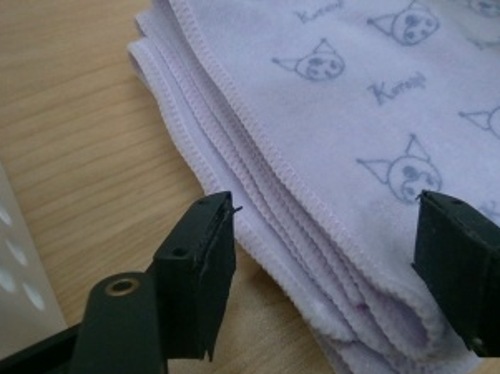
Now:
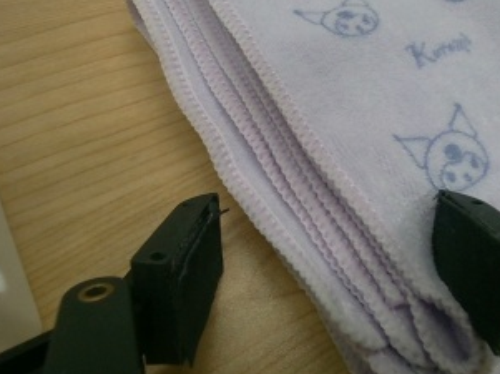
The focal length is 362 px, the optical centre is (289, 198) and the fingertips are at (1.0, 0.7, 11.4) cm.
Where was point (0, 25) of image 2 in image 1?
[21, 81]
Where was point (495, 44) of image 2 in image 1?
[447, 80]
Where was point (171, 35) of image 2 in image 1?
[169, 86]
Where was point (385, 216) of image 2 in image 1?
[348, 225]
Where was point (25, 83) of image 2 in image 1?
[44, 131]
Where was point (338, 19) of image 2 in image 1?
[309, 65]
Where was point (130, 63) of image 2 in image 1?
[134, 108]
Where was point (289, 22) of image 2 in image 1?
[268, 70]
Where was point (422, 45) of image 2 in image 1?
[382, 85]
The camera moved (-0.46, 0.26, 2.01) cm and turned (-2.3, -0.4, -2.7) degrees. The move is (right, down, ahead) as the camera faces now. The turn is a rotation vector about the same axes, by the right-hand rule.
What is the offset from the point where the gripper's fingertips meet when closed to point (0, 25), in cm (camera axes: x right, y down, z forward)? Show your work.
Match in image 1: (21, 81)
Lens distortion: small
Without the rotation = (21, 81) rotated by (2.3, 0.4, 2.7) degrees = (27, 53)
Parallax in y = 53 - 25 = 28 px
Pixels from centre = 53 - 198 = -145 px
Depth = (focal length * move down - pixels from centre * move ahead) / parallax = (362 * 0.26 - (-145) * 2.01) / 28 = (94.12 - (-291.45)) / 28 = 385.57 / 28 = 13.8 cm
Right of the camera = (x - centre x) * depth / focal length = (0 - 289) * 13.8 / 362 = -11.0 cm
Down from the camera = (y - centre y) * depth / focal length = (25 - 198) * 13.8 / 362 = -6.6 cm
From the fingertips = (right, down, depth) - fingertips = (-11.0, -6.6, 13.8) - (1.0, 0.7, 11.4) = (-12.0, -7.3, 2.4) cm
Would closing now pinch that exact spot? no
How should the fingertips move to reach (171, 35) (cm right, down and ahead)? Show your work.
Match in image 1: (169, 86)
Lens distortion: small
Without the rotation = (169, 86) rotated by (2.3, 0.4, 2.7) degrees = (176, 65)
Parallax in y = 65 - 35 = 30 px
Pixels from centre = 65 - 198 = -133 px
Depth = (focal length * move down - pixels from centre * move ahead) / parallax = (362 * 0.26 - (-133) * 2.01) / 30 = (94.12 - (-267.33)) / 30 = 361.45 / 30 = 12.0 cm
Right of the camera = (x - centre x) * depth / focal length = (171 - 289) * 12.0 / 362 = -3.9 cm
Down from the camera = (y - centre y) * depth / focal length = (35 - 198) * 12.0 / 362 = -5.4 cm
From the fingertips = (right, down, depth) - fingertips = (-3.9, -5.4, 12.0) - (1.0, 0.7, 11.4) = (-4.9, -6.1, 0.6) cm
Would closing now pinch that exact spot? no
